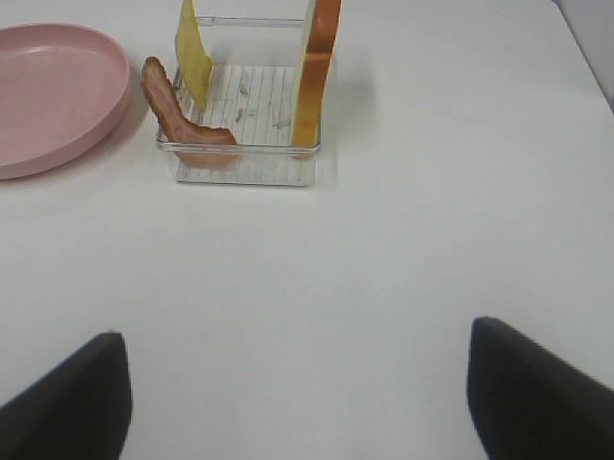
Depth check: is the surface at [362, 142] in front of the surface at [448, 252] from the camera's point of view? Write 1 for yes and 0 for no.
0
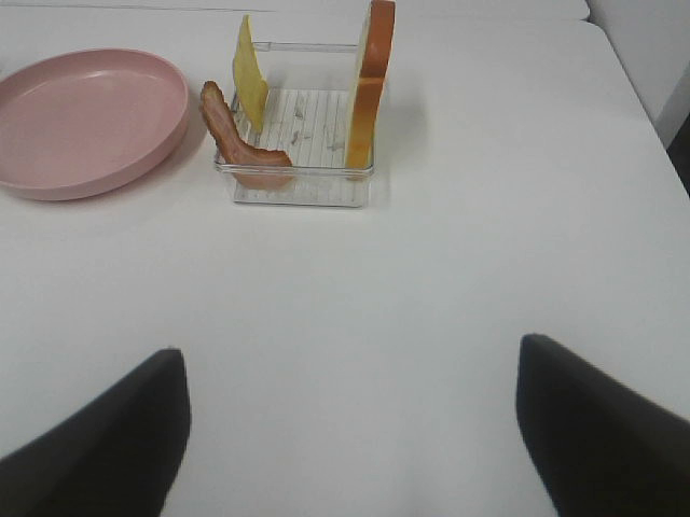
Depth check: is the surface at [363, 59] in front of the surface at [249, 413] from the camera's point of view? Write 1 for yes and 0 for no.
0
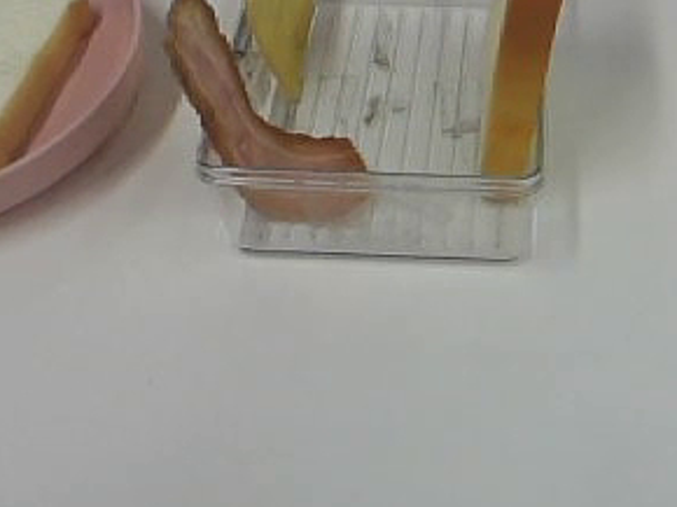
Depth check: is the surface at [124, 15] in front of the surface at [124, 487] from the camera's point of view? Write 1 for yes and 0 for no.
0
